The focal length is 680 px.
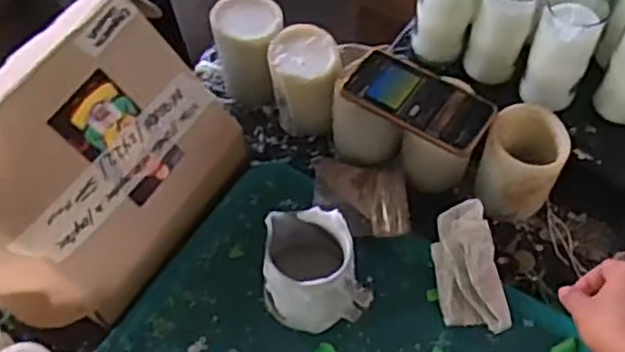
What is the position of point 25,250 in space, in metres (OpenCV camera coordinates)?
(-0.269, 0.071, 0.645)

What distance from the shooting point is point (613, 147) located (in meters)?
0.772

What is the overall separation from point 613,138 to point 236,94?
457mm

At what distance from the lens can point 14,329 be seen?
71.4cm

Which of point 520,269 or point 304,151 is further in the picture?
point 304,151

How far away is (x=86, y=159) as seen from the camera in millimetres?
673

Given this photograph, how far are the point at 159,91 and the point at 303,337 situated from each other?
0.973 ft

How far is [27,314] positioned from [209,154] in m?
0.245

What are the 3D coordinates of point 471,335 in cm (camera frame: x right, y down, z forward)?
(16.7, 16.8, 69.9)

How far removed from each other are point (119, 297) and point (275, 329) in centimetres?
16.5

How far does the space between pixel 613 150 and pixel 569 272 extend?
152 mm

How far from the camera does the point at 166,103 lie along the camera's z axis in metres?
0.724

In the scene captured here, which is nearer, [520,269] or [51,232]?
[51,232]

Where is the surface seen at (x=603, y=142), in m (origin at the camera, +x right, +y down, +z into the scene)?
(0.337, -0.038, 0.778)

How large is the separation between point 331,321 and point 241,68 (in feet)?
1.079

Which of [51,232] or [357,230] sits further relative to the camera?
[357,230]

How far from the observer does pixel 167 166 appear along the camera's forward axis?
723 mm

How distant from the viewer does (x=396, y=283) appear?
736 mm

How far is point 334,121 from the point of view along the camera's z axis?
0.790 meters

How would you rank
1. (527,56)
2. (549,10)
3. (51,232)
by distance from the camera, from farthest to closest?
(527,56)
(549,10)
(51,232)

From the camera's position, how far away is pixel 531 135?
72.7 centimetres

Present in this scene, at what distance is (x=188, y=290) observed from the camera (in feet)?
2.478

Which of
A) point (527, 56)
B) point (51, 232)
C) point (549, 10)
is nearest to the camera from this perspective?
point (51, 232)
